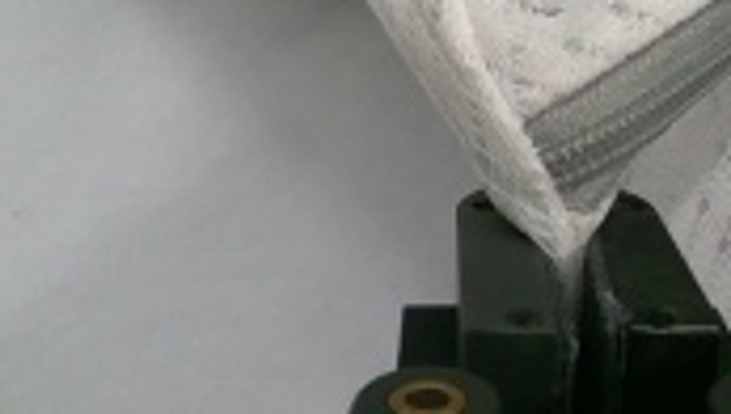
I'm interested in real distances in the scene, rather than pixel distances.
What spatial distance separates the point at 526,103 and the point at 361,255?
0.237 feet

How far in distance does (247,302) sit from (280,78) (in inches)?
1.78

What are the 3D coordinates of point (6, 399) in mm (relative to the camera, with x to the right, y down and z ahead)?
(-54, 30, 144)

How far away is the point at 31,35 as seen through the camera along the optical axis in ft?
0.562

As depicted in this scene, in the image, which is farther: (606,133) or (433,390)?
(606,133)

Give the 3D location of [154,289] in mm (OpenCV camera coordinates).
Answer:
(-34, 14, 155)

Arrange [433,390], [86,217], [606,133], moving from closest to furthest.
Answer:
[433,390]
[606,133]
[86,217]

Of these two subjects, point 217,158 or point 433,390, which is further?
point 217,158

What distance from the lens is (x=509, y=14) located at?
0.100 meters

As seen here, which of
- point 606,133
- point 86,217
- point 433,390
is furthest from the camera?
point 86,217

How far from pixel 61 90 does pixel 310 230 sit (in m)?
0.050

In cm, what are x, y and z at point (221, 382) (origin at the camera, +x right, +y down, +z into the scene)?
(-2.3, 2.9, 15.0)

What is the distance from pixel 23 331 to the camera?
0.149m

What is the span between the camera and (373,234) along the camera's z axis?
6.55 inches

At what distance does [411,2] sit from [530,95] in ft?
0.062

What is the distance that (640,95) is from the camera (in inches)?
4.02

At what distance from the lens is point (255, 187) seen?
0.546 ft

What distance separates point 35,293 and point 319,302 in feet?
0.149

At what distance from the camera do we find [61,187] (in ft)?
0.525

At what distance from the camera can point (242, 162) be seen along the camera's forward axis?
0.550 ft

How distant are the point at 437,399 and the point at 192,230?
3.65 inches

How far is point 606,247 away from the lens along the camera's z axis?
0.093m
